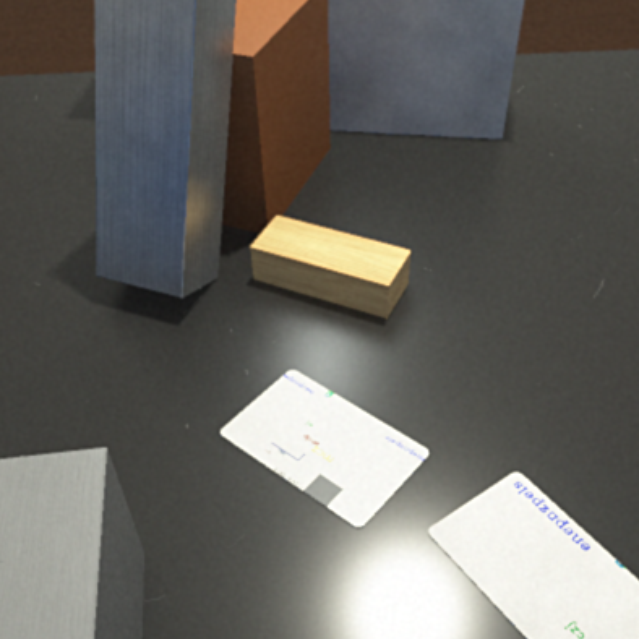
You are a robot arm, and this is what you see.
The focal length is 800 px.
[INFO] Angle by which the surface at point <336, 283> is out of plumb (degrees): 0 degrees
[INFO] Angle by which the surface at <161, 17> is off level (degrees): 67 degrees
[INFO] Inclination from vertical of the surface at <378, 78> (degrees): 0 degrees
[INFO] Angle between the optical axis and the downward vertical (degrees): 47 degrees
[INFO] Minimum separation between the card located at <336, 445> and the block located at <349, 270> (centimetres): 5.6 cm
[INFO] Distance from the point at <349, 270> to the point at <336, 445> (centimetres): 10.4 cm
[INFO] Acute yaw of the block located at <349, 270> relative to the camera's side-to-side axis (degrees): 25 degrees
